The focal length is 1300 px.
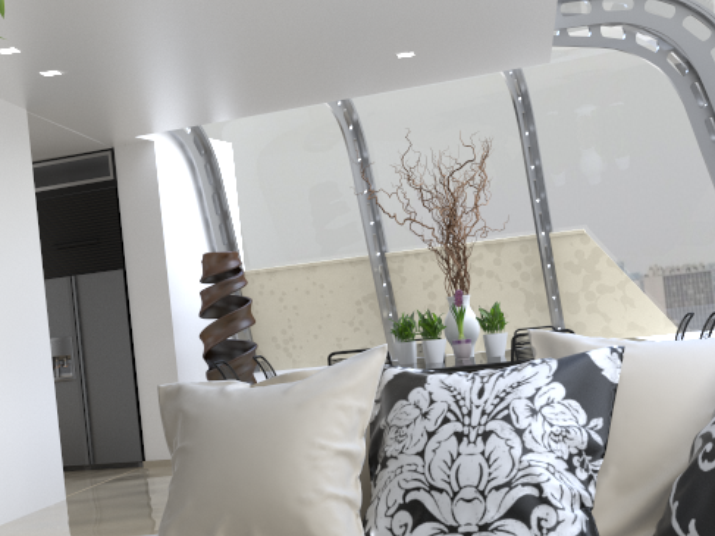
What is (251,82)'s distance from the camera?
9.57 metres

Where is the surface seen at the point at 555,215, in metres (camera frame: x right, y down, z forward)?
(1.74, -0.46, 11.56)

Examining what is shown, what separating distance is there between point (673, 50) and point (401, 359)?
144 inches

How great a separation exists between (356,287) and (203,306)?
5.78ft

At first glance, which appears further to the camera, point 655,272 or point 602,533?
point 655,272

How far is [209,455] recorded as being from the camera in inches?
111

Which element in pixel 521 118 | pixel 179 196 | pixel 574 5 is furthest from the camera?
pixel 179 196

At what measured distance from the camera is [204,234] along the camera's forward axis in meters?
12.3

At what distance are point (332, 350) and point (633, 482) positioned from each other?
9.84 metres

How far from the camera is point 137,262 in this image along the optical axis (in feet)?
38.4

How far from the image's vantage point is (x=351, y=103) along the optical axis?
11.7 metres

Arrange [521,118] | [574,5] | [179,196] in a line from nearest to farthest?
[574,5] < [521,118] < [179,196]

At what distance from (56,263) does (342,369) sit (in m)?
9.52

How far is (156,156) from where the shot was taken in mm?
11641

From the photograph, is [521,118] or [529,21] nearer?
[529,21]

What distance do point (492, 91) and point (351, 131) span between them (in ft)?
4.33

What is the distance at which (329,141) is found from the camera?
12.0m

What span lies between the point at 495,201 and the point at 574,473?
911 cm

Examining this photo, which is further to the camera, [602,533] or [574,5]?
[574,5]

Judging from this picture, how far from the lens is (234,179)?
12.5m

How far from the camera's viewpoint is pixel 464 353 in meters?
8.72

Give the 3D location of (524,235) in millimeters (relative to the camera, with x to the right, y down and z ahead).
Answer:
(1478, -281, 11606)

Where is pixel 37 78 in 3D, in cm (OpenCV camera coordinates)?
(-213, -125, 867)
